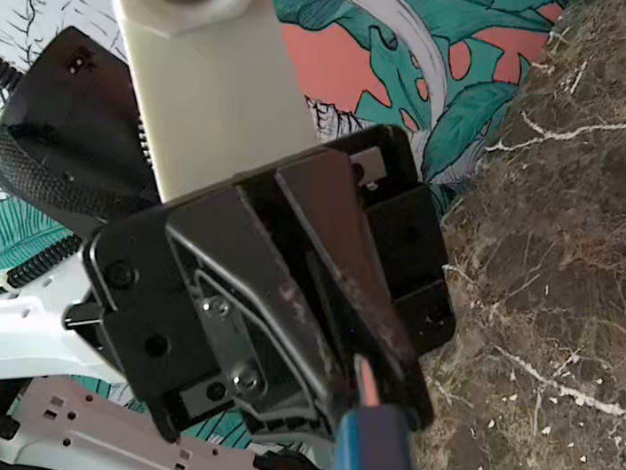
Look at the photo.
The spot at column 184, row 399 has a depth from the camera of 7.4 in.
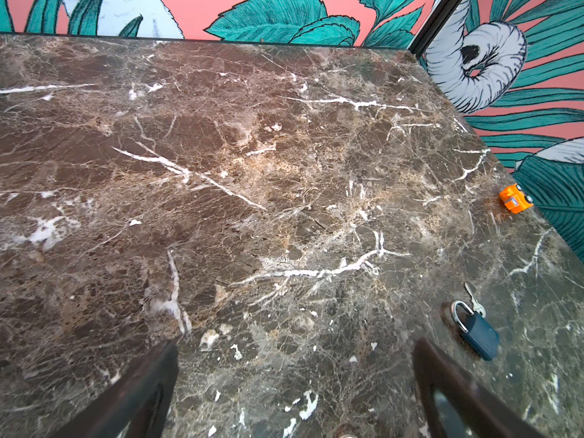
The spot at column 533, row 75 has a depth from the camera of 19.0 in.
